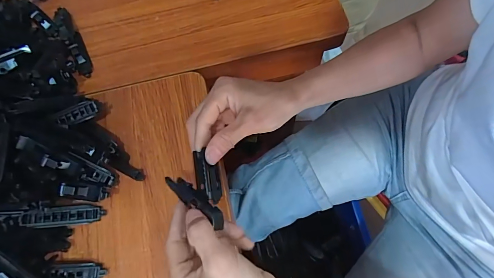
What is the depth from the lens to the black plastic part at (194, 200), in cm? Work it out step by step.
Opposite edges: (166, 177), (224, 225)
Physical size across the view ≈ 6.7 cm
Apparent size = √((224 − 166)² + (225 − 177)²) = 75 px
Focal length ≈ 300 px
Depth = focal length × physical size / apparent size = 300 × 6.7 / 75 = 26.8 cm
